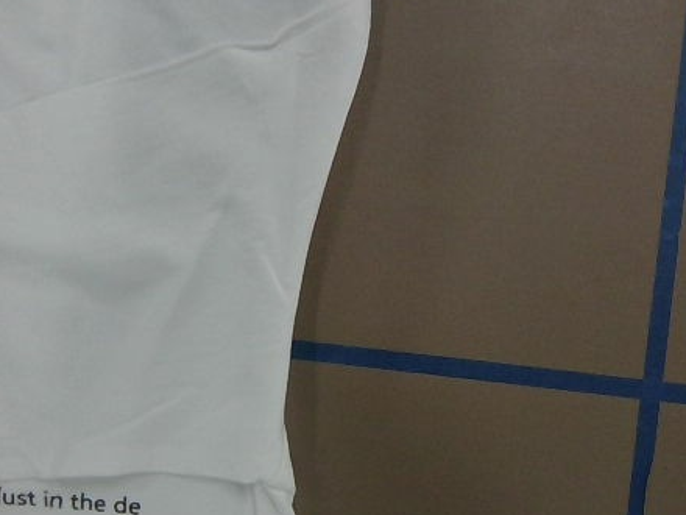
Measured in 3D, the distance from the point at (109, 436) to the point at (217, 27) is 8.5 inches.
The point at (109, 436) has a depth from the camera of 14.5 inches.
The image puts the point at (611, 390) at a depth of 13.9 inches.
Along the camera's viewing axis, the point at (353, 80) is 14.6 inches out.
The camera is separated from the point at (390, 404) by 14.3 inches.
A straight line from the point at (442, 17) to the point at (611, 390) would be 8.2 inches long.
